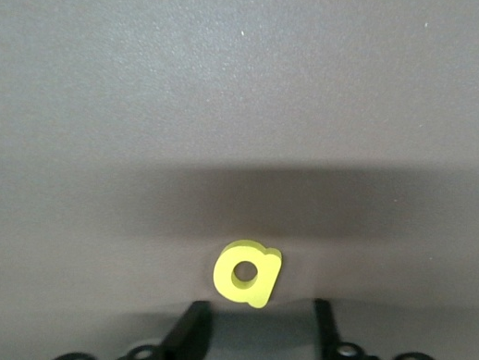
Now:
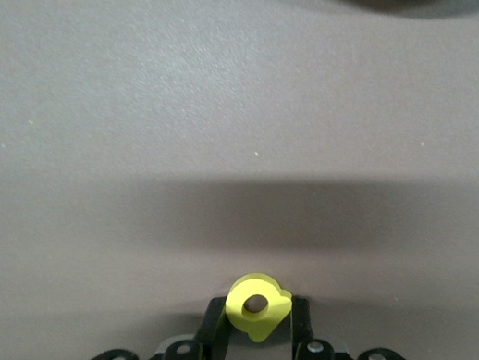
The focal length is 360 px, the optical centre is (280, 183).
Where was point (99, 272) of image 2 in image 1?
[73, 166]
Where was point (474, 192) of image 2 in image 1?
out of view
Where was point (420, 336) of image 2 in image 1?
[420, 242]
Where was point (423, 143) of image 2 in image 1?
[427, 24]
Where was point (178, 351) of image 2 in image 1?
on the gripper
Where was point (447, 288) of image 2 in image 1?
[450, 189]
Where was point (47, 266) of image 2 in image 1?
[16, 159]
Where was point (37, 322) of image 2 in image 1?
[8, 221]
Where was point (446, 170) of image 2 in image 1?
[452, 56]
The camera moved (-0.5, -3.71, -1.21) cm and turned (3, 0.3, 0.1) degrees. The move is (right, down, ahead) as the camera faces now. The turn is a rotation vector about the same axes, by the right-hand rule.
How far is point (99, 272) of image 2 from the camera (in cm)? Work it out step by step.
Same point in image 1: (73, 166)
Lens distortion: small
Corrected for the turn = (73, 166) rotated by (-3, -0.3, -0.1) degrees = (71, 185)
Disparity in y = 185 - 272 = -87 px
Pixels from centre = 185 - 183 = 2 px
Depth = (focal length * move down - pixels from centre * move ahead) / disparity = (360 * (-3.71) - 2 * (-1.21)) / (-87) = (-1335.6 - (-2.42)) / (-87) = -1333.18 / (-87) = 15.3 cm
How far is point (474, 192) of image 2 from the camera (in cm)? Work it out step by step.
Same point in image 1: out of view, so can't triangulate
Depth by eye: about 15.6 cm
